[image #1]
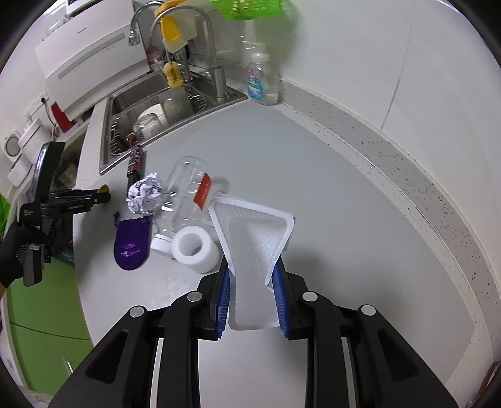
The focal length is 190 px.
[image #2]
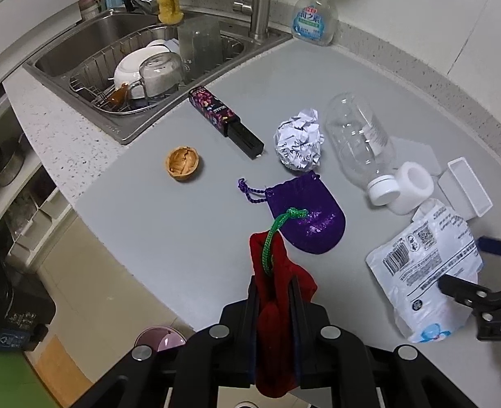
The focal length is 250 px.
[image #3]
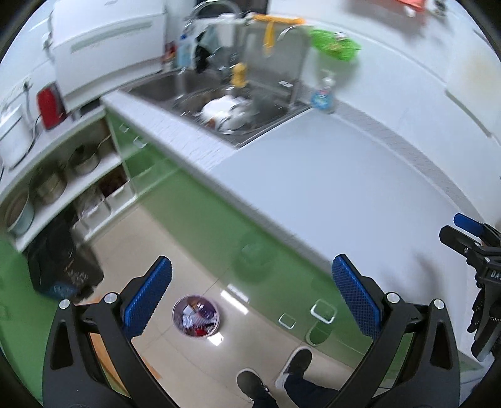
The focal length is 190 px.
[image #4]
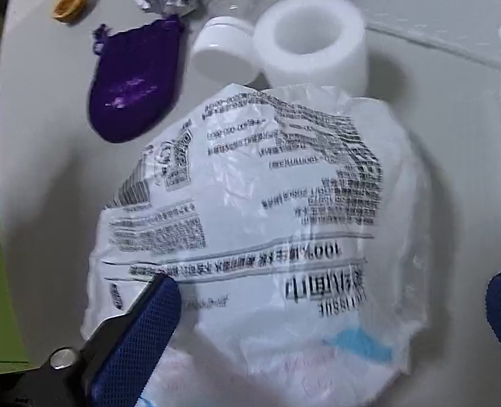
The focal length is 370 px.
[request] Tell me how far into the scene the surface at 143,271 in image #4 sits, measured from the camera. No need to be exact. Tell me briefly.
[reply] Roughly 12 centimetres from the viewpoint.
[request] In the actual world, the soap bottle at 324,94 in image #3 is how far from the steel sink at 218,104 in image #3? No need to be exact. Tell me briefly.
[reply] Around 36 centimetres.
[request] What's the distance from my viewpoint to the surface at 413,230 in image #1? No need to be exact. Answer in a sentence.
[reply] The depth is 22 centimetres.
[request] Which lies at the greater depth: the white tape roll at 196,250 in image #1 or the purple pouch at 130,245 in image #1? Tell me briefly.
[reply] Farther: the purple pouch
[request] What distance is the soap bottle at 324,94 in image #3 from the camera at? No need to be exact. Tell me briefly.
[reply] Somewhere near 54 centimetres.
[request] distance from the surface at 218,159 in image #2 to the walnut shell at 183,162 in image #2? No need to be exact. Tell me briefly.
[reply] About 4 centimetres apart.
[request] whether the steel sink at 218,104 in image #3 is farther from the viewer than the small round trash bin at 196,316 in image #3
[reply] No.
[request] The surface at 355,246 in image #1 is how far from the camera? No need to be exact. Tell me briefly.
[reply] Somewhere near 22 centimetres.
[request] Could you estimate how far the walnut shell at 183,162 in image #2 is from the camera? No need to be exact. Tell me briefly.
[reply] 25 centimetres from the camera.
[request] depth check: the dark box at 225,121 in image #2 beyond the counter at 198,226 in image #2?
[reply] Yes.
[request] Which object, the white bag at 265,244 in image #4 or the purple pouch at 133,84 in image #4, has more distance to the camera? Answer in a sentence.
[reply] The more distant is the purple pouch.
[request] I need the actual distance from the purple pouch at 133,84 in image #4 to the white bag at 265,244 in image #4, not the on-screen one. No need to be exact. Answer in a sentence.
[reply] My estimate is 15 centimetres.
